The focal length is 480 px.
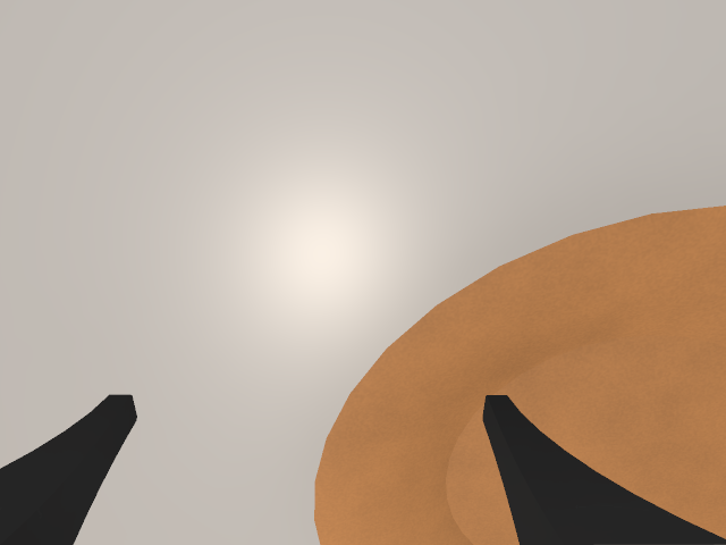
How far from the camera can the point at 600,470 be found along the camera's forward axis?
137 mm

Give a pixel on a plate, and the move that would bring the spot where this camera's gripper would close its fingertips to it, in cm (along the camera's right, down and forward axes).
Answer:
[570, 362], offset (6.5, -0.9, 0.6)

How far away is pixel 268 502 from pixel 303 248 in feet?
0.286

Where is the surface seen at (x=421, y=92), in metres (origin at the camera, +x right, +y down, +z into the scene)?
(0.012, -0.036, 0.096)

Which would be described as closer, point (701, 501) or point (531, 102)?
point (531, 102)

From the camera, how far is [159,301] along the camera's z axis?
0.386 feet

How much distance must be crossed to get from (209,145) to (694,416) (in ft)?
0.462

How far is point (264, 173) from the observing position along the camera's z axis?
104 millimetres

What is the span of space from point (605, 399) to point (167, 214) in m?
0.119

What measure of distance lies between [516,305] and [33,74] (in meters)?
0.110

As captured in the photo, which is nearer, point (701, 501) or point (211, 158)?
point (211, 158)

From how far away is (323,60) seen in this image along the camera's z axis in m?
0.094

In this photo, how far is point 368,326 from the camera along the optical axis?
121mm

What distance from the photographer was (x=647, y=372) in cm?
12.2

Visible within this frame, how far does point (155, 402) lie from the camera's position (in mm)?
131

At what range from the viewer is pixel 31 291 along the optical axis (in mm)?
116

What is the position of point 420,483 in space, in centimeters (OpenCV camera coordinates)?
(1.6, 5.9, 13.4)
